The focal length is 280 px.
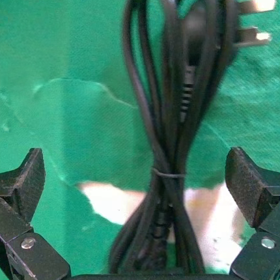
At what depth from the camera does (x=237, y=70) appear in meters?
0.200

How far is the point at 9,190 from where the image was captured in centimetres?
11.1

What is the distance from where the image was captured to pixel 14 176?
0.122 metres

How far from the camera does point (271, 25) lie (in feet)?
0.629

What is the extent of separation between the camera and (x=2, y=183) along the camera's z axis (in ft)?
0.381

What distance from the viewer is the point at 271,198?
0.379 ft

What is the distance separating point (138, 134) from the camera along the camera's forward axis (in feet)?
0.716

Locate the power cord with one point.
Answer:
(170, 105)

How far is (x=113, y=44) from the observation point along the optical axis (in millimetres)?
212
